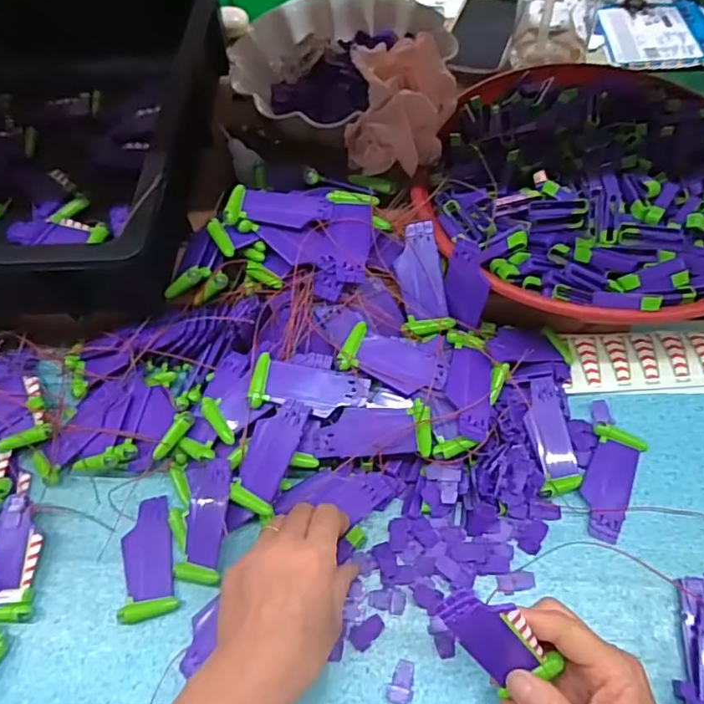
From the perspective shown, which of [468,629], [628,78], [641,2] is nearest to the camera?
[468,629]

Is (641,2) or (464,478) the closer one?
(464,478)

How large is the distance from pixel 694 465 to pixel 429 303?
24.7 cm

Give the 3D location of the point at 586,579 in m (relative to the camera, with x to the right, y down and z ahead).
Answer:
(0.172, 0.166, 0.393)

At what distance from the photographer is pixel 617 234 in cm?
44.1

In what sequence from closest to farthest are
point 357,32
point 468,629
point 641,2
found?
point 468,629
point 357,32
point 641,2

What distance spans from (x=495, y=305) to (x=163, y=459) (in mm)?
304

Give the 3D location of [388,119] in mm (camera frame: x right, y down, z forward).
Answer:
(31, -192, 467)

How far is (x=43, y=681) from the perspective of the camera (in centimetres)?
39.0

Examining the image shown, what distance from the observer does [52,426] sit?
47.7 centimetres

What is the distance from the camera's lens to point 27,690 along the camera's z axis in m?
0.389

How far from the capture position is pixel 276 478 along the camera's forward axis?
1.366 feet

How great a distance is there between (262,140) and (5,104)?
0.306 meters

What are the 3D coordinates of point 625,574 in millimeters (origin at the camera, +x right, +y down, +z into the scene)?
(200, 163, 391)

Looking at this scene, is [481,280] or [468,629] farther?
[481,280]

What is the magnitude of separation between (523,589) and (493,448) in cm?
10.3

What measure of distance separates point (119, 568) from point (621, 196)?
0.497m

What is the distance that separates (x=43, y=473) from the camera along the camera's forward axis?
46.4 centimetres

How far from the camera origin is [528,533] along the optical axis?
407 mm

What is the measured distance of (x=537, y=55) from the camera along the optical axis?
0.617 m

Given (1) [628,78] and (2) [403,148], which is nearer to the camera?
(2) [403,148]

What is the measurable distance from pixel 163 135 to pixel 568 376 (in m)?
0.386

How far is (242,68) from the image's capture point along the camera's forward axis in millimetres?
590
